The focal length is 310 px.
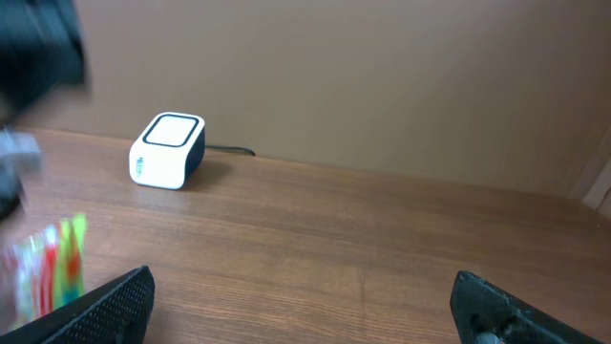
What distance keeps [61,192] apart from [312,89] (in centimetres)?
43.2

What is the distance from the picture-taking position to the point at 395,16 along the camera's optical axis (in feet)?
1.680

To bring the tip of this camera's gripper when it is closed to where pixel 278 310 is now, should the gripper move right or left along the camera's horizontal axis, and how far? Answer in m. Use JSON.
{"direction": "left", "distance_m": 0.024}

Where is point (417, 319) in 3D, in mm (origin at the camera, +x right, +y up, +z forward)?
(117, -151, 314)

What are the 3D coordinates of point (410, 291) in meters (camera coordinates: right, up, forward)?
(0.121, -0.136, 0.347)

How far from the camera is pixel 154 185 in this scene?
0.485 m

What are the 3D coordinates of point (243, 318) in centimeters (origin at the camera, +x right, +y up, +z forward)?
(-5.6, -14.0, 29.3)

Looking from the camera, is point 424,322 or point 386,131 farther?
point 386,131

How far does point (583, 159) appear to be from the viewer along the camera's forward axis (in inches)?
23.14

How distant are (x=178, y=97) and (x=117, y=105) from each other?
0.429ft

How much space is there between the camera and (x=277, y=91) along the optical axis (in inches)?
22.93

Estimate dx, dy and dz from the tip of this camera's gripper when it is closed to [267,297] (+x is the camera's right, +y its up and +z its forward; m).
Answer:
(-0.036, -0.095, 0.223)

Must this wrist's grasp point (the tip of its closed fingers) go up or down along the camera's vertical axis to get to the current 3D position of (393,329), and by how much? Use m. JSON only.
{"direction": "down", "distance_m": 0.119}

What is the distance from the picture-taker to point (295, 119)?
0.604 meters

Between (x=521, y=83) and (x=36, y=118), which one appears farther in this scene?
(x=36, y=118)

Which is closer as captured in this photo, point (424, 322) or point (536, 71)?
point (424, 322)

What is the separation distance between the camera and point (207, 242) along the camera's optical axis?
15.15 inches

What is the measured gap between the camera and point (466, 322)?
86 millimetres

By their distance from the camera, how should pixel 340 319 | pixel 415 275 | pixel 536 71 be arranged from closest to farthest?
pixel 340 319 < pixel 415 275 < pixel 536 71

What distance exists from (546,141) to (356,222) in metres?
0.420

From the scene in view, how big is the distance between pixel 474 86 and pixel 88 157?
27.78 inches

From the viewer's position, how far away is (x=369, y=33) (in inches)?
20.70

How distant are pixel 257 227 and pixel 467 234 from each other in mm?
313

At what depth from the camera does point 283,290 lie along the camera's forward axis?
1.081ft

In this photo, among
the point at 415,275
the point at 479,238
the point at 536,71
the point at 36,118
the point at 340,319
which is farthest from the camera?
the point at 36,118

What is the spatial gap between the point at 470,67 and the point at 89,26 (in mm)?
686

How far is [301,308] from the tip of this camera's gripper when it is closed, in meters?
0.238
